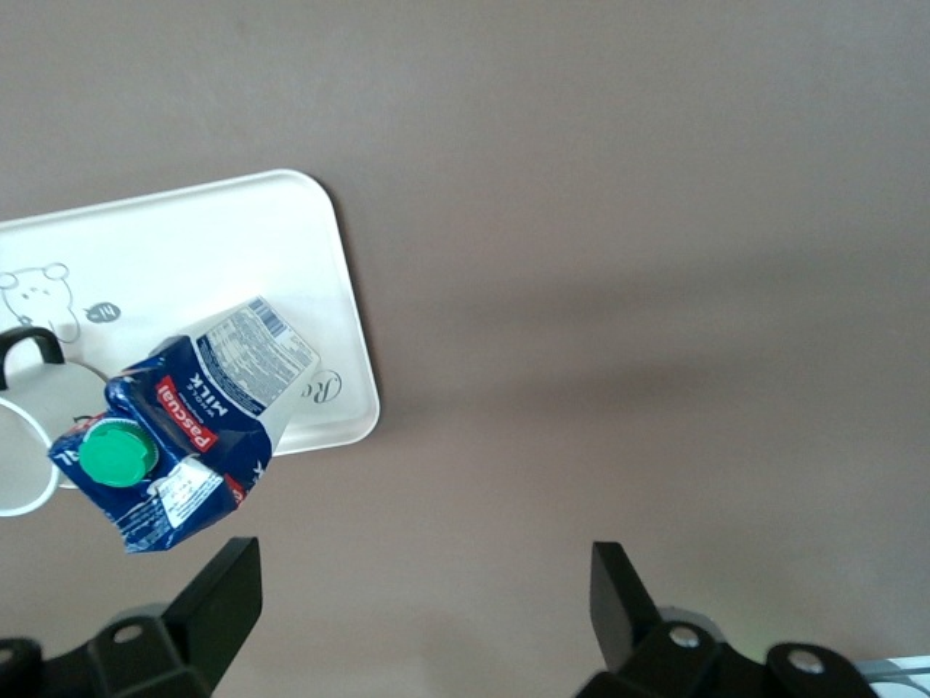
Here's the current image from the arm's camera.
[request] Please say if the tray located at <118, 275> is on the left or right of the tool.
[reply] Hmm, left.
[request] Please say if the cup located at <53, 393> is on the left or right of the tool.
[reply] Hmm, left.
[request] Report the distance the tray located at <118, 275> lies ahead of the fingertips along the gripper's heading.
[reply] I'd say 285 millimetres.
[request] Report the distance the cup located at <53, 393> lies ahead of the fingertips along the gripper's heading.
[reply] Around 248 millimetres to go.
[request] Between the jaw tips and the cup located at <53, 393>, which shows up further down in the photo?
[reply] In the photo, the jaw tips appear further down.
